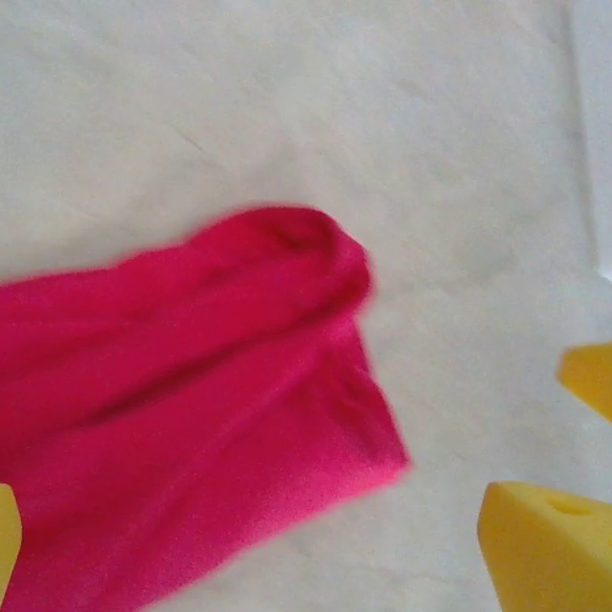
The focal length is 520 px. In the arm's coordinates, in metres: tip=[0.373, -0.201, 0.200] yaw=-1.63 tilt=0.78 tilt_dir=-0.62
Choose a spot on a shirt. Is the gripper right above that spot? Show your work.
Shirt: pixel (121, 393)
Spot straight below the gripper: (91, 455)
Offset right in the image ≈ 0.013 m
Offset up in the image ≈ 0.026 m
Image right, in the arm's axes = (cos(yaw), sin(yaw)) = (cos(-1.63), sin(-1.63)) = (-0.059, -0.998)
Image up, in the arm's axes = (-sin(yaw), cos(yaw)) = (0.998, -0.059)
Move = offset right · image right + offset up · image up = 0.013 · (-0.059, -0.998) + 0.026 · (0.998, -0.059) = (0.025, -0.015) m
Target = tip + move = (0.373, -0.201) + (0.025, -0.015) = (0.398, -0.216) m
Distance to move = √(0.025² + (-0.015)²) = 0.029 m
Lined up (within 0.02 m)? 0.029 ≥ 0.02, so no
